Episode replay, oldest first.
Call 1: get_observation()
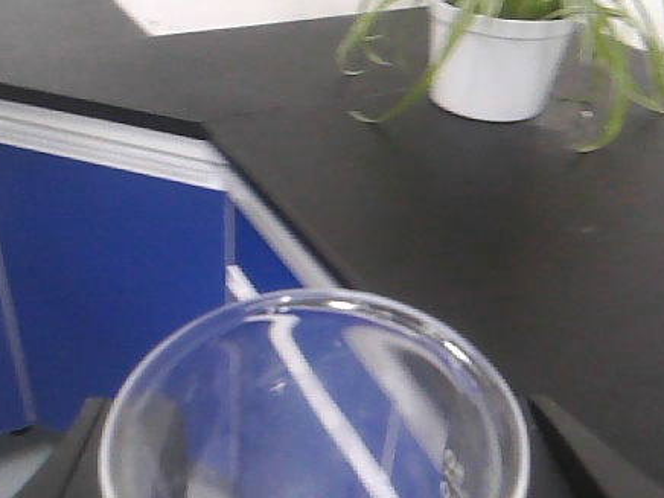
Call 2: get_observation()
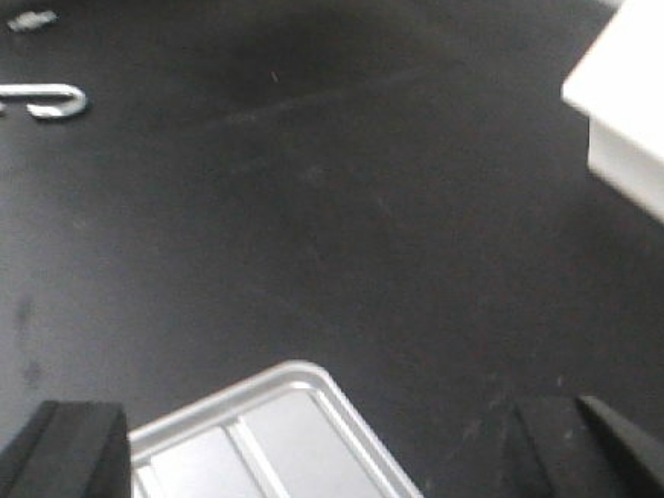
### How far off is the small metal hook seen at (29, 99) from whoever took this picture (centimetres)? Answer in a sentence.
The small metal hook seen at (29, 99) appears at a camera distance of 62.5 centimetres.

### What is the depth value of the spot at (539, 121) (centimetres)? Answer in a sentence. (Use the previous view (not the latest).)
Relative to the camera, the spot at (539, 121) sits at a depth of 99.6 centimetres.

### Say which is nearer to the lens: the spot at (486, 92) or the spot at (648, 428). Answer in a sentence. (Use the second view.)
Measured from the camera, the closer of the spot at (486, 92) and the spot at (648, 428) is the spot at (648, 428).

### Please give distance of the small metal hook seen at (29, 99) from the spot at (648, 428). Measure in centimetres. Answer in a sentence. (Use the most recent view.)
From the small metal hook seen at (29, 99) to the spot at (648, 428) it is 52.0 centimetres.

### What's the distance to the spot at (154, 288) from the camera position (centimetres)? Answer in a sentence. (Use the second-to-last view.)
The distance between the lens and the spot at (154, 288) is 107.2 centimetres.

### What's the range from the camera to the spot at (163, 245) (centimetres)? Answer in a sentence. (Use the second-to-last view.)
The spot at (163, 245) has a depth from the camera of 102.4 centimetres.

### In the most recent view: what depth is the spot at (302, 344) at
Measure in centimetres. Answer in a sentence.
Judging by eye, the spot at (302, 344) is 42.1 centimetres from the camera.

